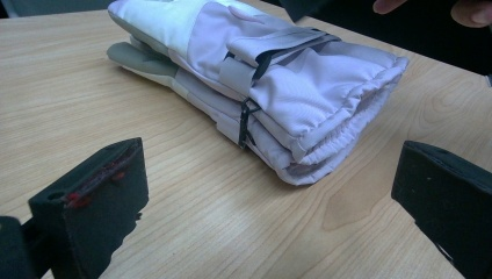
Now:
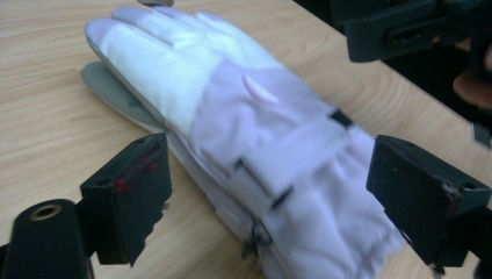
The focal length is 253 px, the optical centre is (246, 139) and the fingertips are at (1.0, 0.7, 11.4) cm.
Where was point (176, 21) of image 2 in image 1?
out of view
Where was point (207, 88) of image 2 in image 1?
[199, 16]
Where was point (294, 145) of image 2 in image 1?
[272, 36]
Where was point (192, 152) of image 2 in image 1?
[192, 69]
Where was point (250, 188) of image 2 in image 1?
[236, 69]
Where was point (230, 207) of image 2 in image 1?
[227, 112]
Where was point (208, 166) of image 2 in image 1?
[204, 74]
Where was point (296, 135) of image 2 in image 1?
[273, 34]
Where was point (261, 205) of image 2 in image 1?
[246, 79]
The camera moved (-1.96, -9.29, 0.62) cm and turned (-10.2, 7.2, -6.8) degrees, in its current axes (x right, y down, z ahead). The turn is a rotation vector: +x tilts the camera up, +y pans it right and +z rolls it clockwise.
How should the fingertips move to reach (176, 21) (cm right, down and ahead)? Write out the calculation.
In image 1: out of view, so can't triangulate
Estimated depth ≈ 18.6 cm
Right of the camera = (x - centre x) · depth / focal length = (176 - 246) · 18.6 / 253 = -5.1 cm
Down from the camera = (y - centre y) · depth / focal length = (21 - 139) · 18.6 / 253 = -8.7 cm
From the fingertips = (right, down, depth) - fingertips = (-5.1, -8.7, 18.6) - (1.0, 0.7, 11.4) = (-6.1, -9.4, 7.2) cm
Would closing now pinch that exact spot? no
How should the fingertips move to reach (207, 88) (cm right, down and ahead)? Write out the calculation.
In image 1: (199, 16)
Lens distortion: small
Corrected for the turn = (199, 16) rotated by (10.2, -7.2, 6.8) degrees = (178, -58)
Parallax in y = -58 - 88 = -146 px
Pixels from centre = -58 - 139 = -197 px
Depth = (focal length · move down - pixels from centre · move ahead) / parallax = (253 · (-9.29) - (-197) · 0.62) / (-146) = (-2350.37 - (-122.14)) / (-146) = -2228.23 / (-146) = 15.3 cm
Right of the camera = (x - centre x) · depth / focal length = (207 - 246) · 15.3 / 253 = -2.4 cm
Down from the camera = (y - centre y) · depth / focal length = (88 - 139) · 15.3 / 253 = -3.1 cm
From the fingertips = (right, down, depth) - fingertips = (-2.4, -3.1, 15.3) - (1.0, 0.7, 11.4) = (-3.4, -3.8, 3.9) cm
Would closing now pinch that exact spot? no
